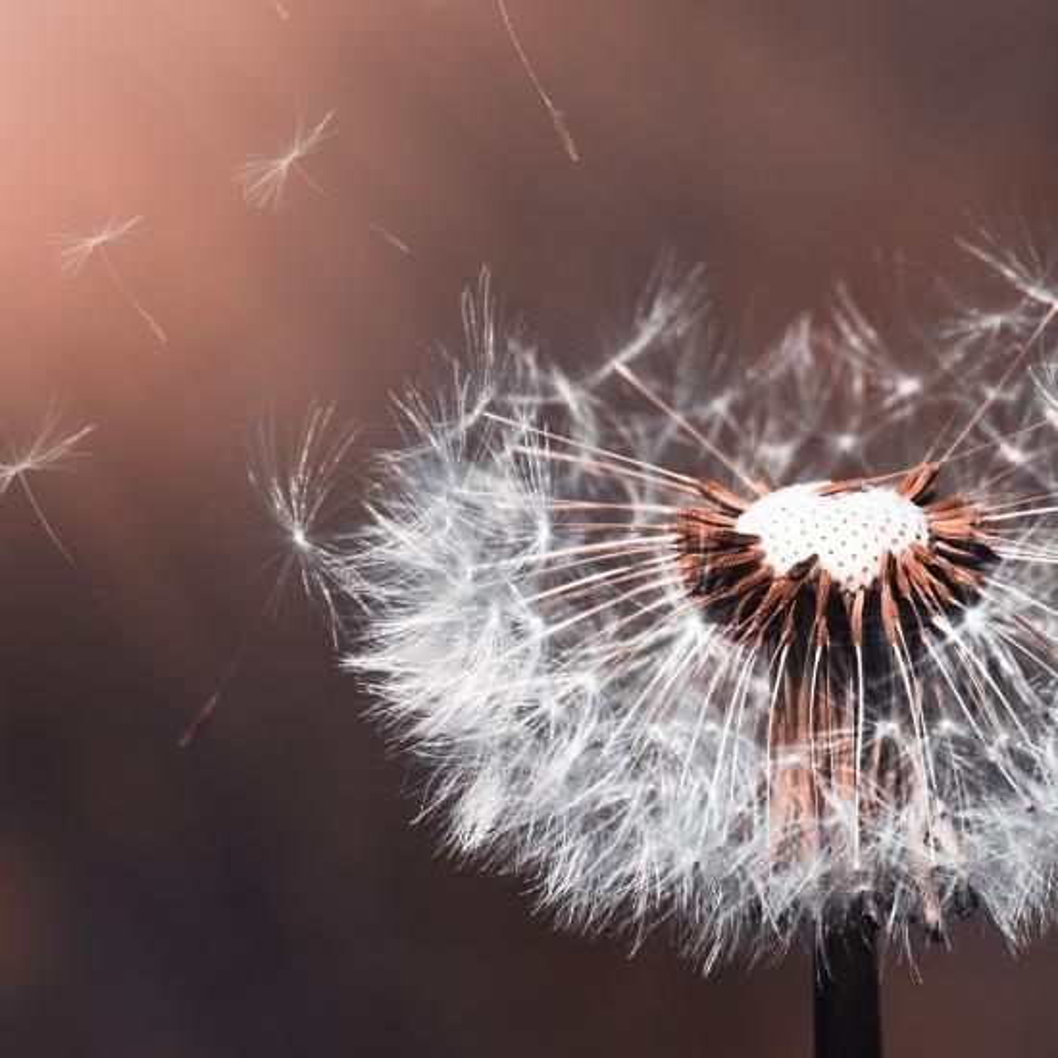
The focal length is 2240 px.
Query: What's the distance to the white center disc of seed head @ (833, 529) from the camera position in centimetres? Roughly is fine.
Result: 9 centimetres
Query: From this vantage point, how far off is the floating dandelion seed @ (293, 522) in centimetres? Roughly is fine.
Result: 12 centimetres
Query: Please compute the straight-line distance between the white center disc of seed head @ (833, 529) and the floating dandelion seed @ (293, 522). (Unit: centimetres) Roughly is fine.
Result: 3 centimetres
